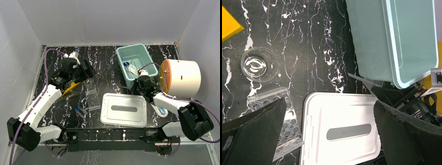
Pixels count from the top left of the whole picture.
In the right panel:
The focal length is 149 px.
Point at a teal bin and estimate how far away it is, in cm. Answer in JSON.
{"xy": [412, 34], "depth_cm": 45.9}
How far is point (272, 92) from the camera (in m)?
0.30
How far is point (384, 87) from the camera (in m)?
0.41
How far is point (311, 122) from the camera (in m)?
0.36
